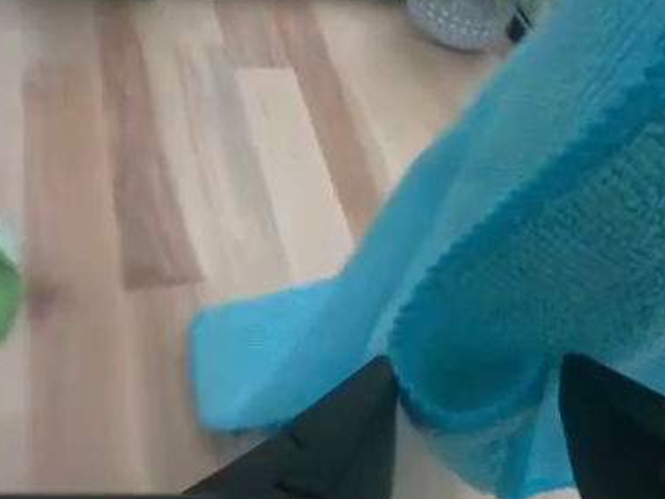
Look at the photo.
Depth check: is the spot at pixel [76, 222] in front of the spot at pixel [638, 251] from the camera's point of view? No.
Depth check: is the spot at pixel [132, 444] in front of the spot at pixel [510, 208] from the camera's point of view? No.
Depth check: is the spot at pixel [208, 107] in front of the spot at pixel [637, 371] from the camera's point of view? No.
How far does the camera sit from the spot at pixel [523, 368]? Depth: 10.7 centimetres.
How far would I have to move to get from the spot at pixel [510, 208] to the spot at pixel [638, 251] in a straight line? Just about 2.3 centimetres.
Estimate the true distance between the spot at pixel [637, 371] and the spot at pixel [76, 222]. My estimate is 31.4 centimetres.
